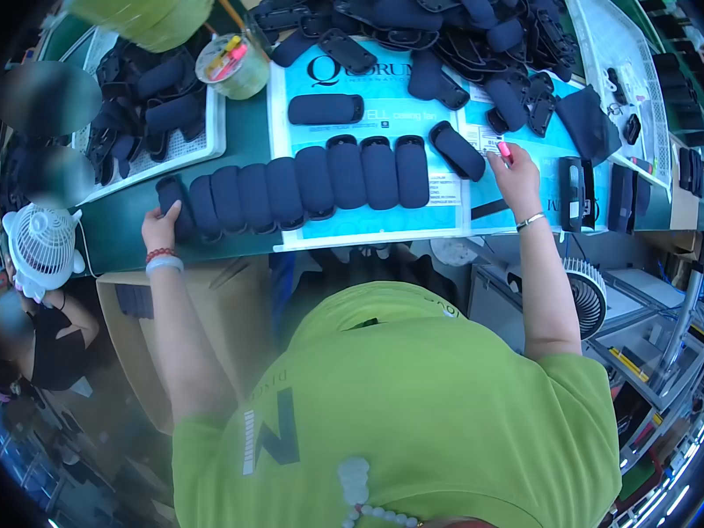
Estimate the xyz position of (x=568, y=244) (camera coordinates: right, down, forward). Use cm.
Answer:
(120.5, -11.3, 114.5)

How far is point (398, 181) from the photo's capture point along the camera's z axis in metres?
0.421

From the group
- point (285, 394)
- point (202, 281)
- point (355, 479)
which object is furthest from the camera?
point (202, 281)

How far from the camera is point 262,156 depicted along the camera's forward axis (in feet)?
1.368

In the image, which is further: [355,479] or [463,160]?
[463,160]

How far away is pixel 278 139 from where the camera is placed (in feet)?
1.342

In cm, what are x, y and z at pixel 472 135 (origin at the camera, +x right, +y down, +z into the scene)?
(21.5, -23.3, 40.9)

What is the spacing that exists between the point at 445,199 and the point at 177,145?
0.507 metres

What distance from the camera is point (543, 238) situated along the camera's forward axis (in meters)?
0.306

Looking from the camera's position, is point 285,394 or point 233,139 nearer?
point 285,394

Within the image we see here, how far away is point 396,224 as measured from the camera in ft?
1.510

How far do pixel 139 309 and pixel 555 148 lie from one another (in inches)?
41.22

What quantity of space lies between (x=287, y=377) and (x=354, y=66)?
1.511ft

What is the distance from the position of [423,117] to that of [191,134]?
395 millimetres

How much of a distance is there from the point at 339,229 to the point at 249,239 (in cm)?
16.2

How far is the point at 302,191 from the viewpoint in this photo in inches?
16.71

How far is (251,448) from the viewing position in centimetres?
16.7

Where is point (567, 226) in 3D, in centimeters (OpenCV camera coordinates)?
(44.3, -7.9, 41.9)

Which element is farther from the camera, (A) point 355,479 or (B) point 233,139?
(B) point 233,139

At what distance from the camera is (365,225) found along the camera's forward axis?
46.1cm

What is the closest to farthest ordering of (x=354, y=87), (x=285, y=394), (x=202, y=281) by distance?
(x=285, y=394) → (x=354, y=87) → (x=202, y=281)

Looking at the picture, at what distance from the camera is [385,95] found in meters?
0.390

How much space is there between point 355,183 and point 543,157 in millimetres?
402
